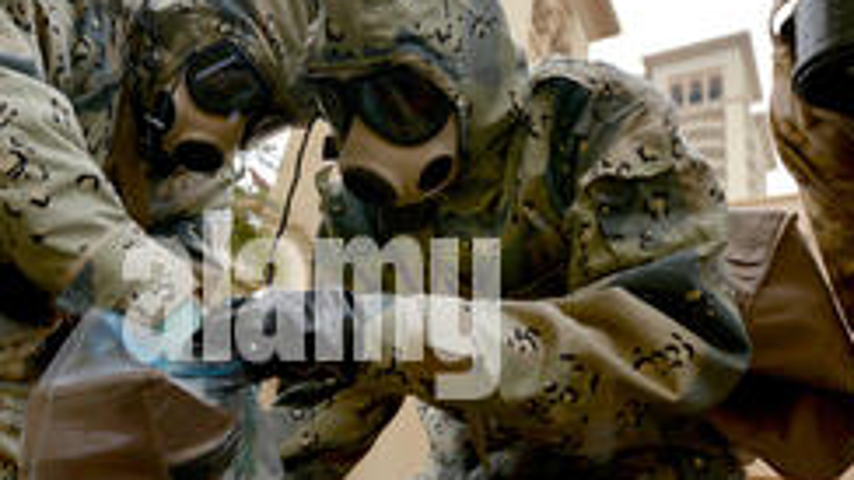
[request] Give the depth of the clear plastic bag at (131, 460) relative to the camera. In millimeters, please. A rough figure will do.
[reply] About 923mm.
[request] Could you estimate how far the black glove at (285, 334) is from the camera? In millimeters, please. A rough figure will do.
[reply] About 990mm.
